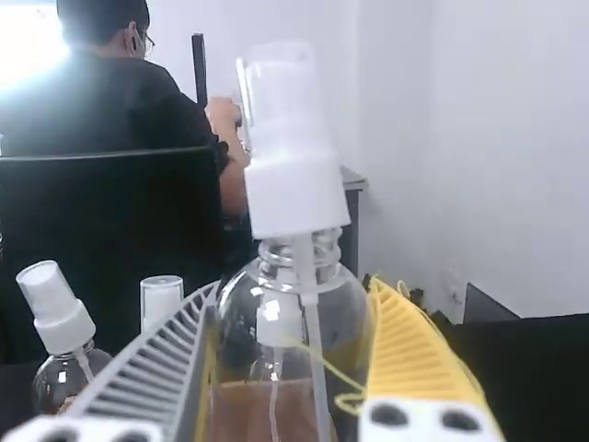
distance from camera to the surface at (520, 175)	38.7 in
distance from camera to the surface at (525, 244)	39.0 in
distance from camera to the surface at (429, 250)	54.0 in
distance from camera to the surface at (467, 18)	42.7 in
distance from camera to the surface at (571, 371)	14.9 in
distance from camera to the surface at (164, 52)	60.0 in
